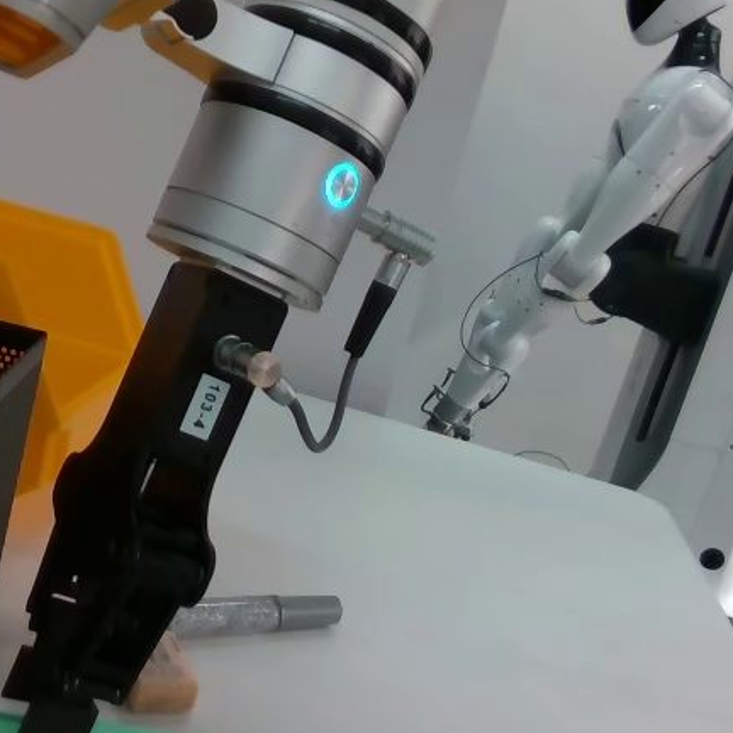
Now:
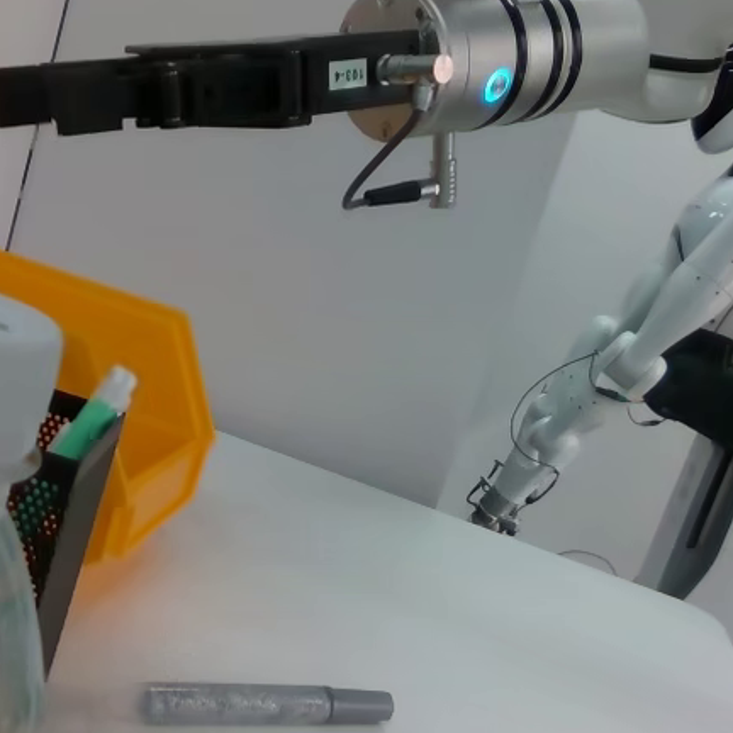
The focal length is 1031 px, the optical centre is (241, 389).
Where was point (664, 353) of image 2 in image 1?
[608, 250]
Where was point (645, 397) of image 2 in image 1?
[591, 295]
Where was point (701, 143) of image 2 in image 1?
[637, 34]
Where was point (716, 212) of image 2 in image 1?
[655, 105]
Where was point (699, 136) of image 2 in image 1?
[635, 27]
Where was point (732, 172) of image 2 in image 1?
[669, 62]
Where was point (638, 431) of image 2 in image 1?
[586, 330]
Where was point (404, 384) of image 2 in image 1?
[347, 294]
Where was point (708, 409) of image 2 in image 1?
[652, 303]
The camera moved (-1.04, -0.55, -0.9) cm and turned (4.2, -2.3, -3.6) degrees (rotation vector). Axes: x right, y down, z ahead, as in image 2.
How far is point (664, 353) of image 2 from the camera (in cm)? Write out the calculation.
In image 1: (608, 250)
Lens distortion: small
Without the rotation = (608, 250) rotated by (-4.2, 2.3, 3.6) degrees = (659, 350)
Parallax in x = 659 - 664 = -5 px, too small to triangulate
Depth: about 184.7 cm
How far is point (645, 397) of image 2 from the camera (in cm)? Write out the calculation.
In image 1: (591, 295)
Lens distortion: small
Without the rotation = (591, 295) rotated by (-4.2, 2.3, 3.6) degrees = (640, 394)
Parallax in x = 640 - 645 = -5 px, too small to triangulate
Depth: about 188.7 cm
